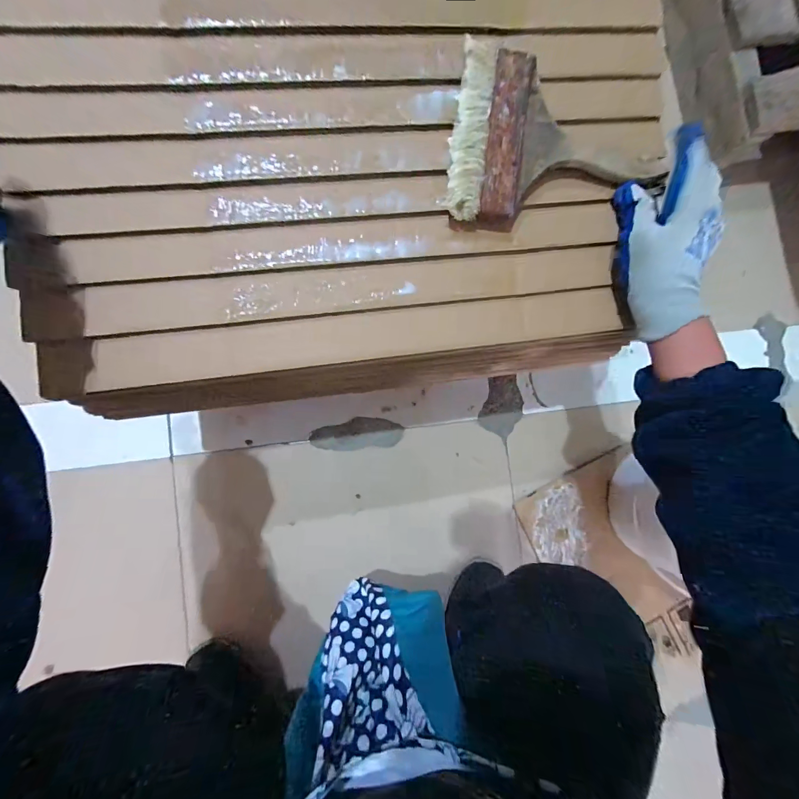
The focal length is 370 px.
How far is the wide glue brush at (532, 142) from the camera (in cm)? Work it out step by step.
Opposite edges: (447, 171), (667, 172)
Real span across the line of sight ≈ 18.6 cm
Apparent span = √((667 − 447)² + (172 − 171)²) = 220 px
Distance from the camera = focal length × real span / apparent span = 370 × 18.6 / 220 = 31.3 cm
